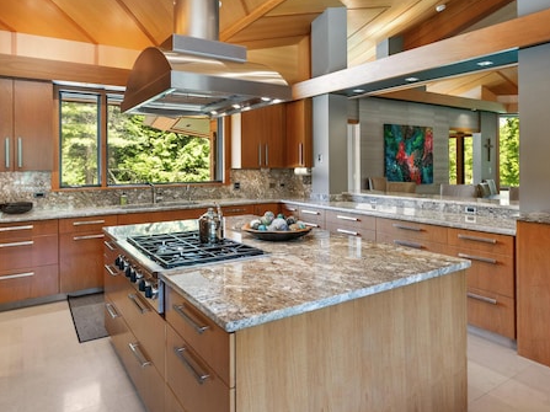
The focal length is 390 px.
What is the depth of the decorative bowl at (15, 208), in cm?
394.5
